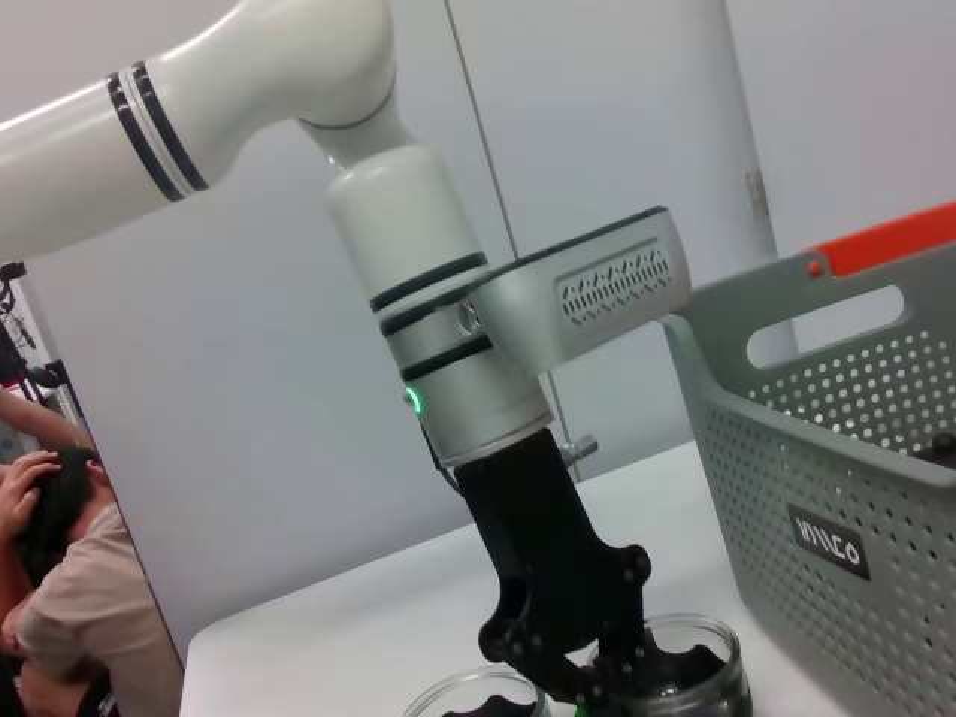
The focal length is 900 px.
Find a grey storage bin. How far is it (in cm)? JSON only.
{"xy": [804, 439], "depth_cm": 37.6}
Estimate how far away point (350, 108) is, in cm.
41.6
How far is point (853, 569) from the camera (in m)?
0.385
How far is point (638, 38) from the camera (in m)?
0.842
